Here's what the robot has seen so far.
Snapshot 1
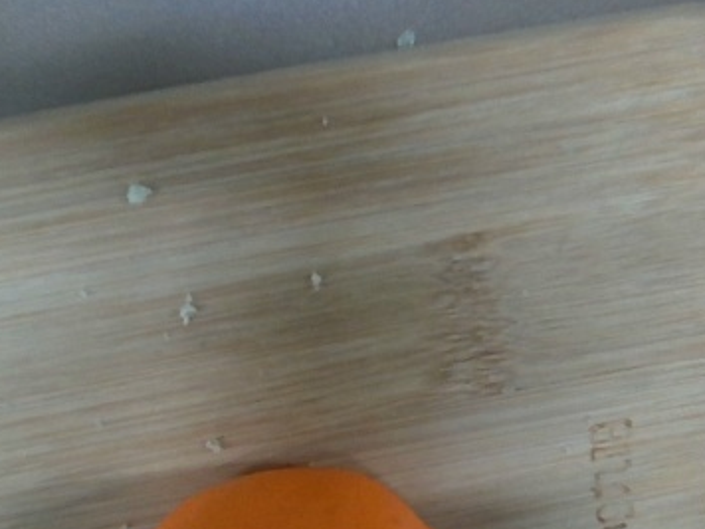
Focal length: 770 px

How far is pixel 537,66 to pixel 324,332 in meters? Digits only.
0.064
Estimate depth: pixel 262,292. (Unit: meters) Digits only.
0.151
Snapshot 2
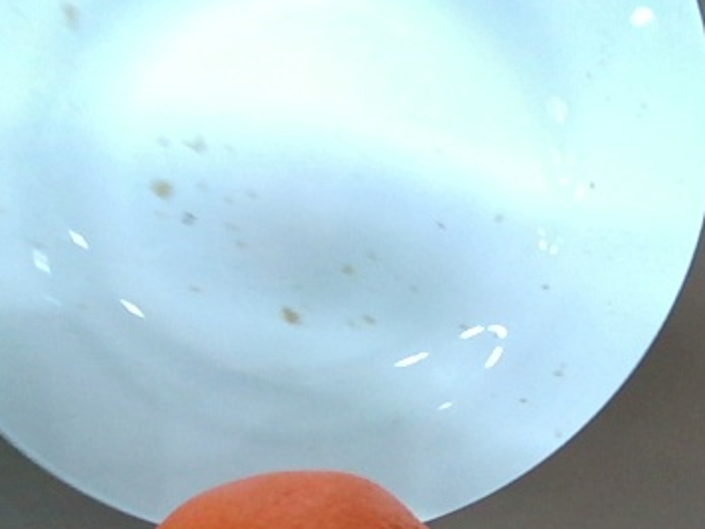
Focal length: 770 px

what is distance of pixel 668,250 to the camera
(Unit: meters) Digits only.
0.234
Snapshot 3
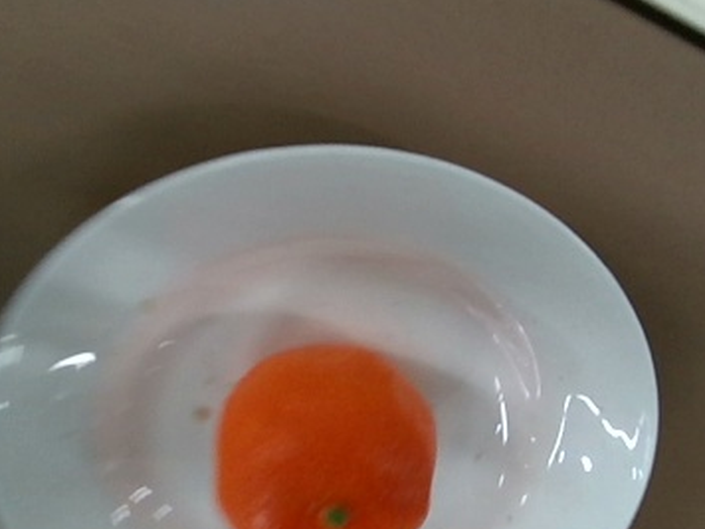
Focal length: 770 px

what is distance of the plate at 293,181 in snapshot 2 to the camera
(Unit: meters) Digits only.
0.231
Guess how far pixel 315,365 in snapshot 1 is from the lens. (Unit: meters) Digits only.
0.157
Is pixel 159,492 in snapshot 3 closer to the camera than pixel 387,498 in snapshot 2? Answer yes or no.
no
